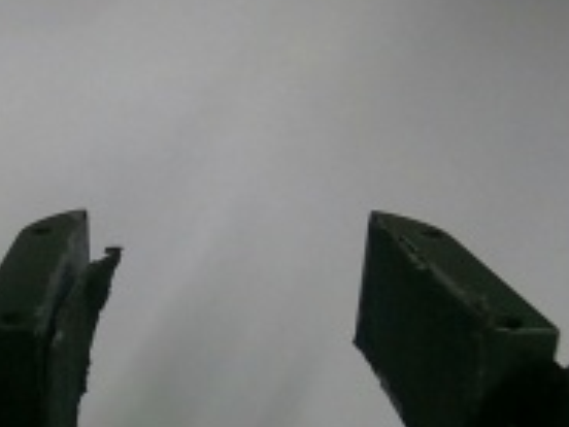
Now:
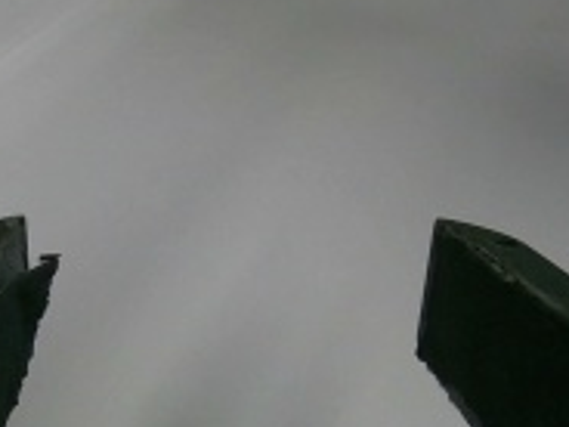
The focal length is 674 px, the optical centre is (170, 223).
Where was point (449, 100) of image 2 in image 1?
[412, 55]
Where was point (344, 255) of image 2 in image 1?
[301, 234]
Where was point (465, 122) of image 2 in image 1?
[429, 78]
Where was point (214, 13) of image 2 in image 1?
out of view
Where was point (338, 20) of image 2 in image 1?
out of view
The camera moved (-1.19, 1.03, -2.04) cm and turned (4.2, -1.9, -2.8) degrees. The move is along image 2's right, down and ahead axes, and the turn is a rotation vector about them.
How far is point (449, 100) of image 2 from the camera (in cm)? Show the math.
Same point in image 1: (412, 55)
Lens distortion: small
With the camera's turn undone = (412, 55) rotated by (-4.2, 1.9, 2.8) degrees = (440, 117)
Parallax in y = 117 − 100 = 17 px
Pixels from centre = 117 − 223 = -106 px
Depth = (focal length × move down − pixels from centre × move ahead) ÷ parallax = (674 × 1.03 − (-106) × (-2.04)) ÷ 17 = (694.22 − 216.24) ÷ 17 = 477.98 ÷ 17 = 28.1 cm
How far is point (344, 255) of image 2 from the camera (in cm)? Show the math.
Same point in image 1: (301, 234)
Lens distortion: small
With the camera's turn undone = (301, 234) rotated by (-4.2, 1.9, 2.8) degrees = (323, 291)
Parallax in y = 291 − 255 = 36 px
Pixels from centre = 291 − 223 = 68 px
Depth = (focal length × move down − pixels from centre × move ahead) ÷ parallax = (674 × 1.03 − 68 × (-2.04)) ÷ 36 = (694.22 − (-138.72)) ÷ 36 = 832.94 ÷ 36 = 23.1 cm
